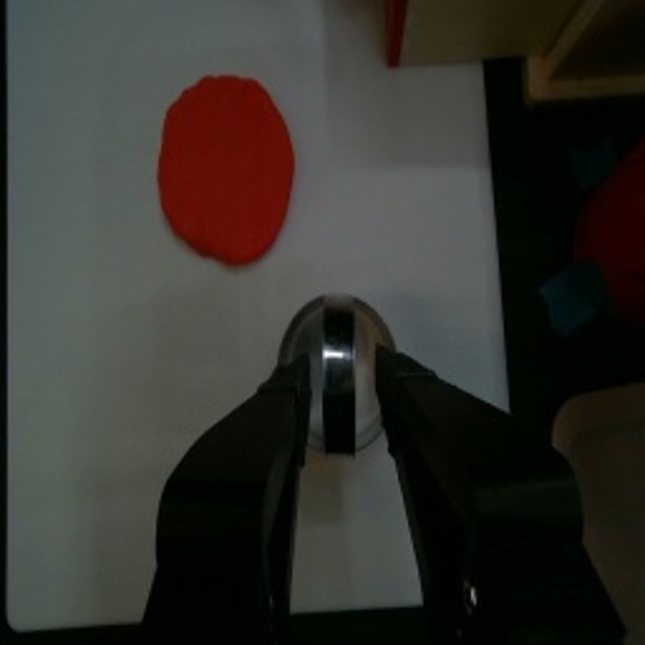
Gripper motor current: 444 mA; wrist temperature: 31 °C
What's the z-distance of the white board at 102,454 from the camera? Give it in inches.
8.5 inches
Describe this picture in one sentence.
A dark two-fingered gripper holds a round metal tool by its strap-like handle over a white board, with a flat piece of red dough-like material lying nearby.
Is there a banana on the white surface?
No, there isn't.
Depth to the spot at 389,210, please. Give it in inches.
8.6 inches
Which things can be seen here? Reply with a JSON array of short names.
["black gripper fingers", "round metal tool with a handle", "flat red dough-like piece", "white board", "wooden objects", "red and blue item", "pale rounded container"]
How far into the scene is the spot at 626,568, counting from the camera? Give it in inches.
7.8 inches
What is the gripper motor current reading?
444 mA
